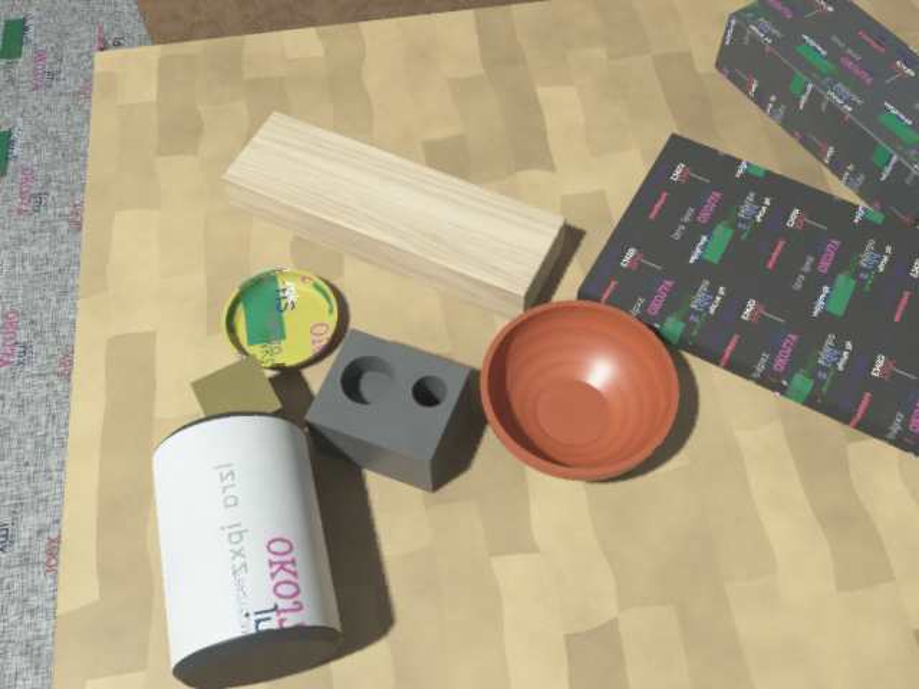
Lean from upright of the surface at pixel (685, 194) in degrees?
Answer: 90
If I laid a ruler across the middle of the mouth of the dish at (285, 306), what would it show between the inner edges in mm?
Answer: 62
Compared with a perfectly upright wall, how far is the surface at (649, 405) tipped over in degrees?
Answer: 44
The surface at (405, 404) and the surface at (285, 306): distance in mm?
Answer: 119
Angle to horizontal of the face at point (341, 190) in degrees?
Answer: 0
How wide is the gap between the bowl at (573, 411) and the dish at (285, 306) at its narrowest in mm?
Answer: 92
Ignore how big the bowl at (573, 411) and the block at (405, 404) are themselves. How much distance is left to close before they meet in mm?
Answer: 5
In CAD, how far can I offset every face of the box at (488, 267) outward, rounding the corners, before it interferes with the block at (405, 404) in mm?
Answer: 58
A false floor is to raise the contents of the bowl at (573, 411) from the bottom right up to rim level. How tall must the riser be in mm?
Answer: 33
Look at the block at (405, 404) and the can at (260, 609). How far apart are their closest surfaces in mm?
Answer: 5
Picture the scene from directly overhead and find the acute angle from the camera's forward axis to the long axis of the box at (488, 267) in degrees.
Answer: 63
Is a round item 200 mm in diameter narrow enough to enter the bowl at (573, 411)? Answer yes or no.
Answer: no
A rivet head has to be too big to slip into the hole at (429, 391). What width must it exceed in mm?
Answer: 18
